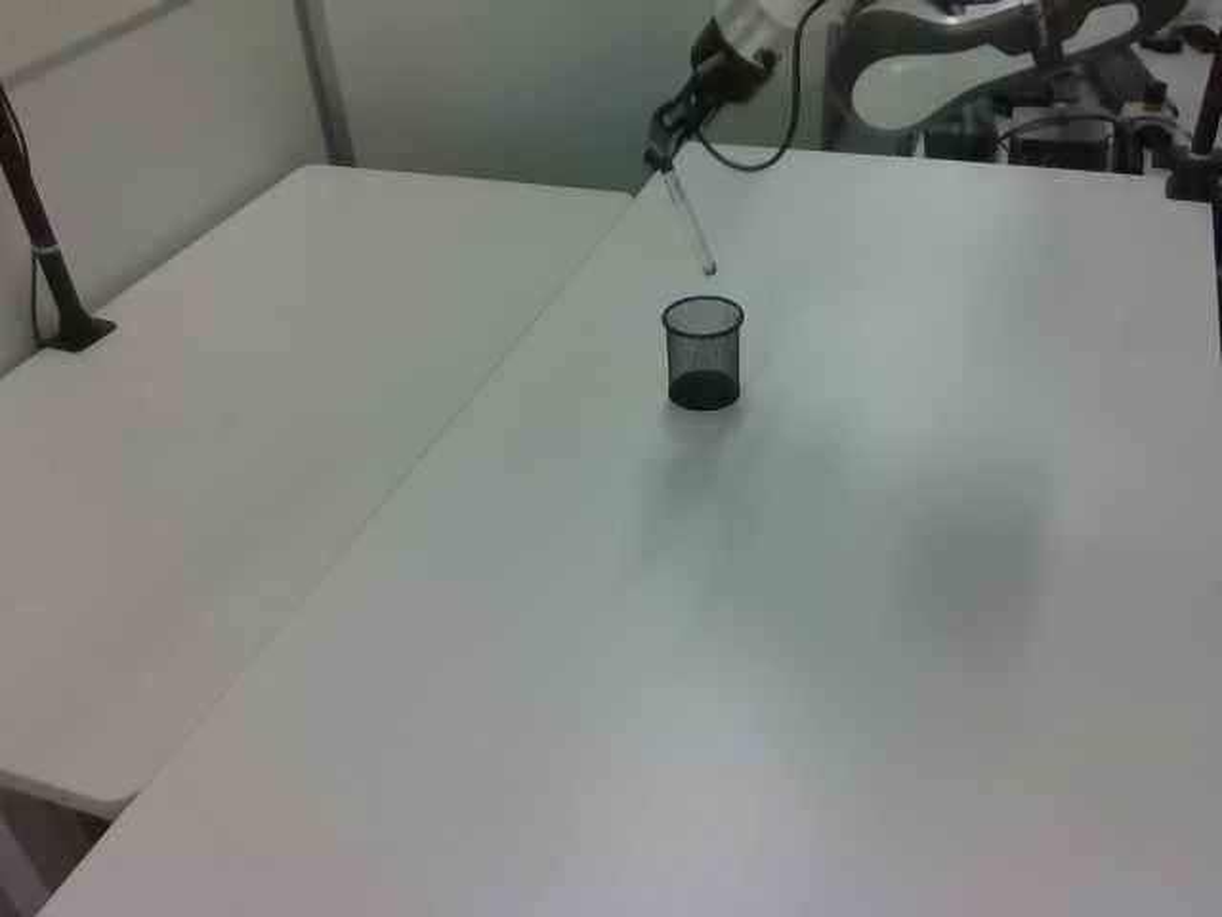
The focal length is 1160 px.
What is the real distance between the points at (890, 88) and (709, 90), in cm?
20.7
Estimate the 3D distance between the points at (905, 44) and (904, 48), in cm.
0.3
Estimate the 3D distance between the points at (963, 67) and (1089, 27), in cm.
8.9
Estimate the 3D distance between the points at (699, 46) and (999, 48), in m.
0.280
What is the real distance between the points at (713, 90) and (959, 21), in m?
0.244
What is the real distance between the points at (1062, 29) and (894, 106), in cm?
12.7
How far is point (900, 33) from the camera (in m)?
0.874
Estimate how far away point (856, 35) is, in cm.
89.0
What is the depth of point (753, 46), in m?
0.988
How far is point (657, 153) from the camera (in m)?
1.142
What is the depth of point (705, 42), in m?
1.029
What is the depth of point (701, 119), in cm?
108.9
